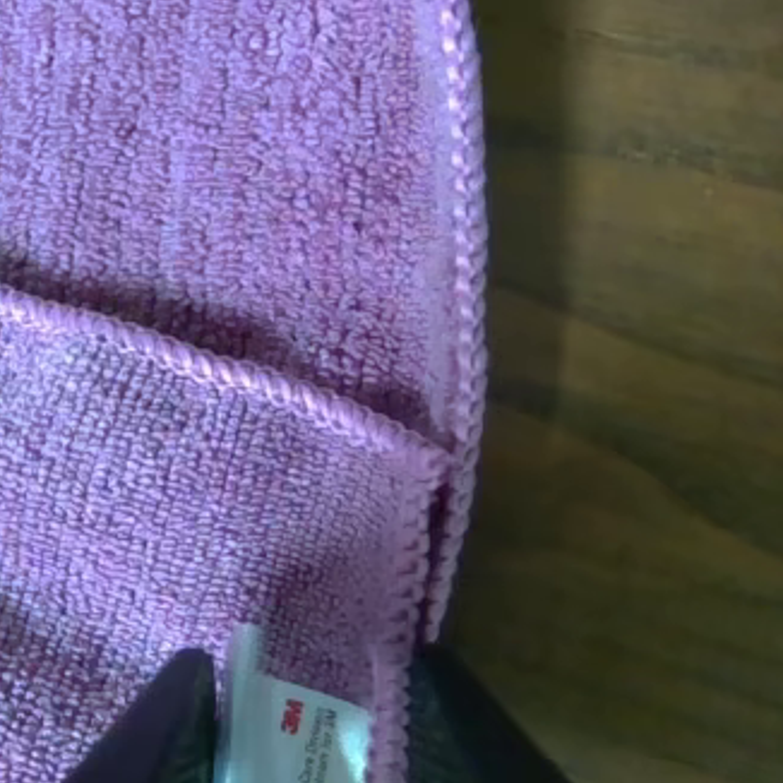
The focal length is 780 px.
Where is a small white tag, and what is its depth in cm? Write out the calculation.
Location: (291, 762)
Opposite edges: (221, 736), (365, 750)
Size in pixels = sqrt((365 - 221)^2 + (750 - 736)^2) = 145 px
Real size: about 1.7 cm
Depth = focal length * real size / size in pixels = 780 * 1.7 / 145 = 9.1 cm
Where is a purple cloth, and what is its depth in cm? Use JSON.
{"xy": [13, 361], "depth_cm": 10.8}
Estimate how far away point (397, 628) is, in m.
0.096
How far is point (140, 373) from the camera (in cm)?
10.5
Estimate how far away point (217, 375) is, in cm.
10.3
